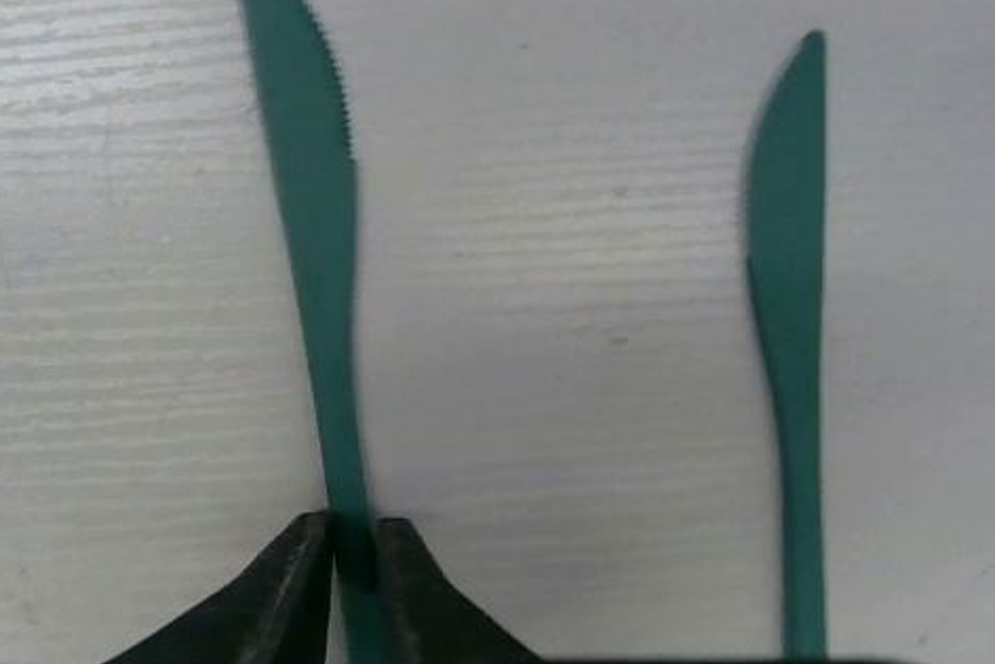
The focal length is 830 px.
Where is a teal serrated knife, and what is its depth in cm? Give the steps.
Pixel: (787, 163)
Endpoints: (759, 345), (821, 345)
Size in the image = 821 − 759 = 62 px
Real size ≈ 1.1 cm
Distance from the camera = focal length × real size / size in the image = 830 × 1.1 / 62 = 14.7 cm
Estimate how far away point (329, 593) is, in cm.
14.8
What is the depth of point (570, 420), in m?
0.145
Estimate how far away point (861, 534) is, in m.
0.154
